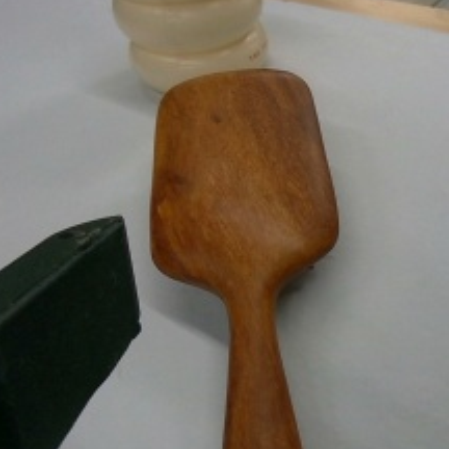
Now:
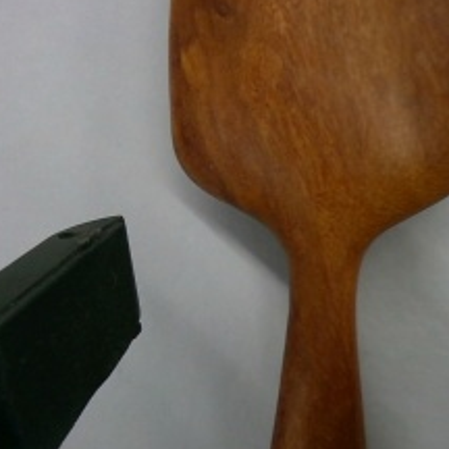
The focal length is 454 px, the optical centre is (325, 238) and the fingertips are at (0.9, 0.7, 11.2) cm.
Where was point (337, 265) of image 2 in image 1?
[257, 297]
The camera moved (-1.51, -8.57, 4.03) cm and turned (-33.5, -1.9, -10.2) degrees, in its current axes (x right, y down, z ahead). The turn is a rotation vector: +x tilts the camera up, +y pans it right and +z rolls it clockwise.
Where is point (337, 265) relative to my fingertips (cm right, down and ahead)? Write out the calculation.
Match in image 1: (257, 297)
Lens distortion: small
Without the rotation = (257, 297) rotated by (33.5, 1.9, 10.2) degrees = (282, 4)
Parallax in y = 4 - 265 = -261 px
Pixels from centre = 4 - 238 = -234 px
Depth = (focal length × move down - pixels from centre × move ahead) / parallax = (454 × (-8.57) - (-234) × 4.03) / (-261) = (-3890.78 - (-943.02)) / (-261) = -2947.76 / (-261) = 11.3 cm
Right of the camera = (x - centre x) × depth / focal length = (337 - 325) × 11.3 / 454 = 0.3 cm
Down from the camera = (y - centre y) × depth / focal length = (265 - 238) × 11.3 / 454 = 0.7 cm
Offset = (right, down, depth) - fingertips = (0.3, 0.7, 11.3) - (0.9, 0.7, 11.2) = (-0.6, 0.0, 0.1) cm
Between the fingers? yes
